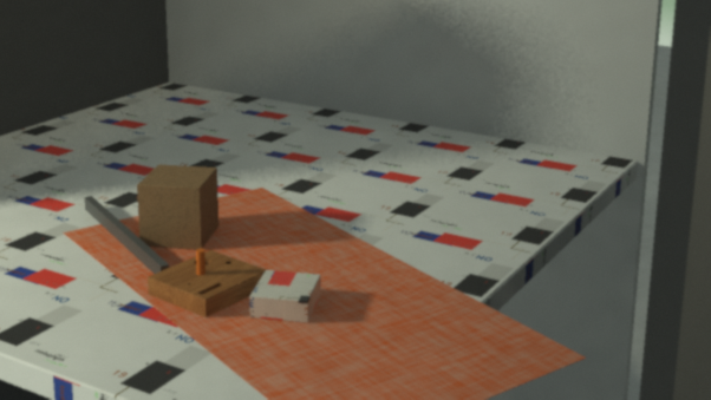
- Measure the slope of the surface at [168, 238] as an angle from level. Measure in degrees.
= 90
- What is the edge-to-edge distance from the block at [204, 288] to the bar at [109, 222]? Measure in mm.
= 12
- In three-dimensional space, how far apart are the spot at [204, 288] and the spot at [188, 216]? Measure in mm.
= 153
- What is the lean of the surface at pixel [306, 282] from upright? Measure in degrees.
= 90
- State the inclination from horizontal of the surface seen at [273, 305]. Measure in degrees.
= 89
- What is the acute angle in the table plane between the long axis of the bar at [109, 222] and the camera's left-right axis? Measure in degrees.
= 58
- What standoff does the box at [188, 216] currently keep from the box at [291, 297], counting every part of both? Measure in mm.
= 134
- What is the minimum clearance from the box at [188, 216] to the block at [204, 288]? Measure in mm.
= 48
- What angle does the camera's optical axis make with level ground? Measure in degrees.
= 20
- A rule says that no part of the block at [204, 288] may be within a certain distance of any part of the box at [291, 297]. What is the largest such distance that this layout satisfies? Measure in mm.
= 4
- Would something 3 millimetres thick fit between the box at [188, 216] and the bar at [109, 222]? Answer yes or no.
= Yes.
